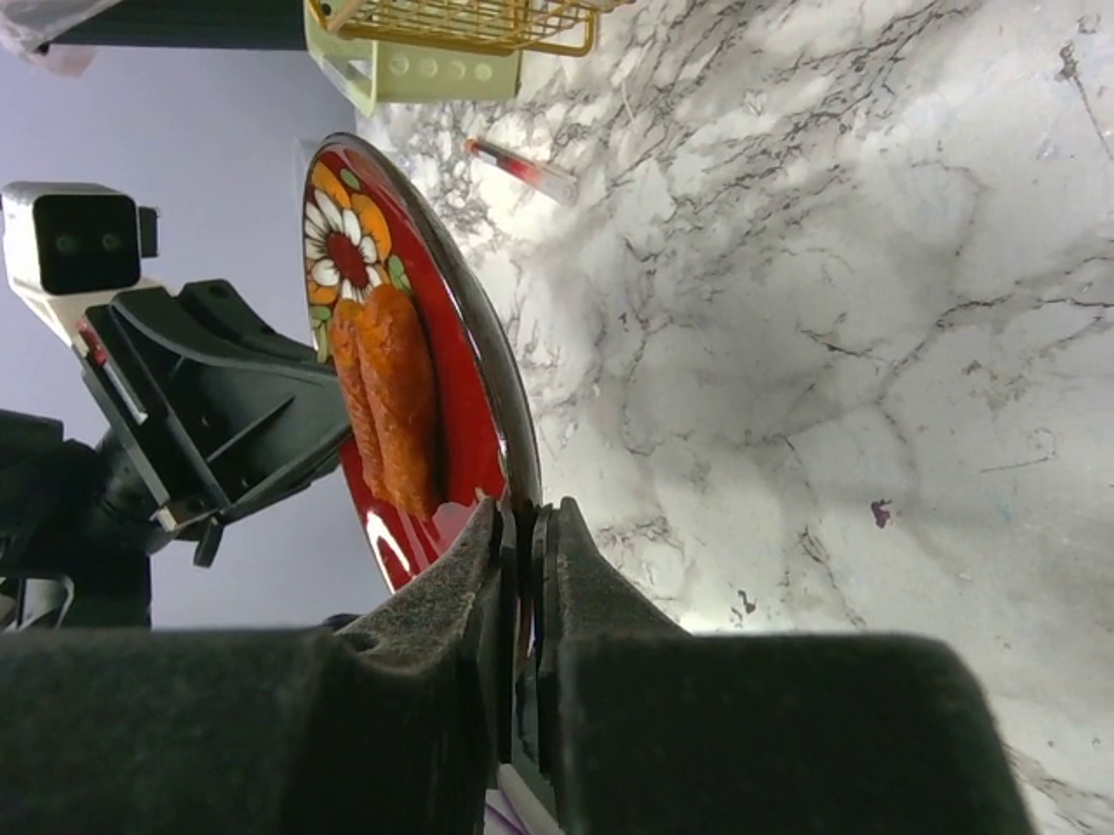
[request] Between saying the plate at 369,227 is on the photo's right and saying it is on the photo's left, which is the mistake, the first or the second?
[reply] the first
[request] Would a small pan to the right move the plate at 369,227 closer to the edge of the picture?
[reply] yes
